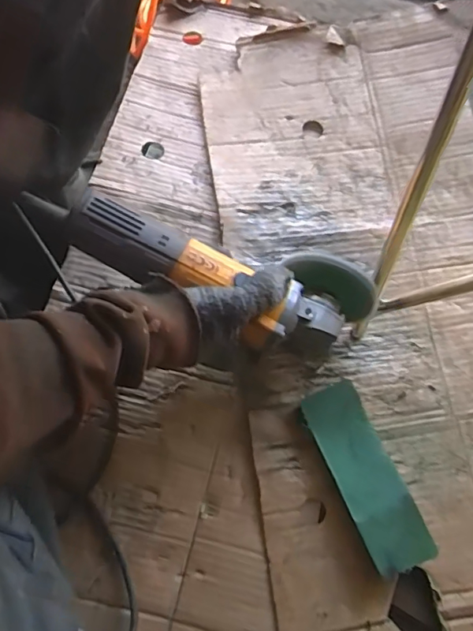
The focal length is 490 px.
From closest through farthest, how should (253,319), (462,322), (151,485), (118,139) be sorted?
(253,319) < (151,485) < (462,322) < (118,139)

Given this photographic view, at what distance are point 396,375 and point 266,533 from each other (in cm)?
20.6

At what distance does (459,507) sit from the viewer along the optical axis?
0.47 m

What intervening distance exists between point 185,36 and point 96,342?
0.50 metres

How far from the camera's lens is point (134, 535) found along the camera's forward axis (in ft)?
1.50

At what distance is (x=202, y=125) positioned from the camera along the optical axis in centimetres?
60.9

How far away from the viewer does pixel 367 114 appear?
1.999ft

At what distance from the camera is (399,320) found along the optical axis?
1.765ft

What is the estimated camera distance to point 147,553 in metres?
0.46

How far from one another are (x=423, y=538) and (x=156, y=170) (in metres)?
0.47

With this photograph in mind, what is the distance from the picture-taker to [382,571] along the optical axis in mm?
433

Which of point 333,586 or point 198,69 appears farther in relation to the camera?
point 198,69

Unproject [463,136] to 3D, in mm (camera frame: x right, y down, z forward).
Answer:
(271, -214, 587)

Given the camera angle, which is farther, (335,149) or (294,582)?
(335,149)

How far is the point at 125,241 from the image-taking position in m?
0.42

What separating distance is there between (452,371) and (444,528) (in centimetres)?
15.4

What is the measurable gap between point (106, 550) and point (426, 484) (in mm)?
307

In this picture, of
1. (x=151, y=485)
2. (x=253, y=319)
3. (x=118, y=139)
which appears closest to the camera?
(x=253, y=319)

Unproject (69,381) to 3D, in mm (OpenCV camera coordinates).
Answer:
(-114, 45, 336)

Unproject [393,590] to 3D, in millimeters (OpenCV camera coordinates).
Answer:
(142, 249, 446)

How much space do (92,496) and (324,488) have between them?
219 millimetres

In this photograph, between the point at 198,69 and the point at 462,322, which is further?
the point at 198,69

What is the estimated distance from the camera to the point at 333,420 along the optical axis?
0.48 meters
